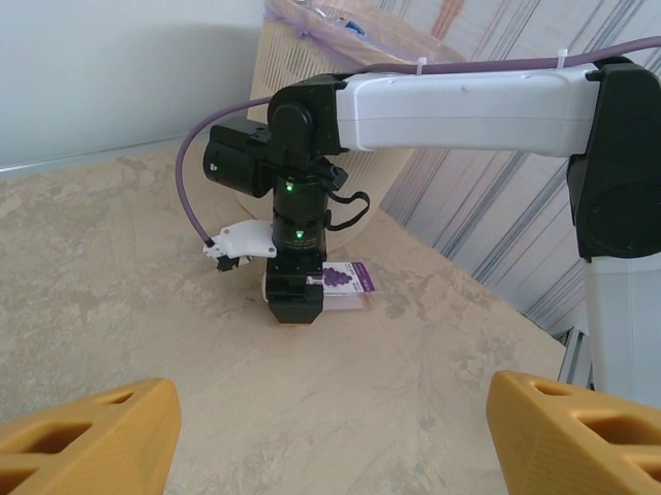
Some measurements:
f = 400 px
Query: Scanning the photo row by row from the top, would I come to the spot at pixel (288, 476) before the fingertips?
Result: No.
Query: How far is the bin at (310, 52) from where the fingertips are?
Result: Roughly 41.0 centimetres.
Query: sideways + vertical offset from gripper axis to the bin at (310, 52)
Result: Left: 2.1 centimetres, up: 6.9 centimetres.
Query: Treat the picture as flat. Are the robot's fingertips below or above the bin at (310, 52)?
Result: Below.
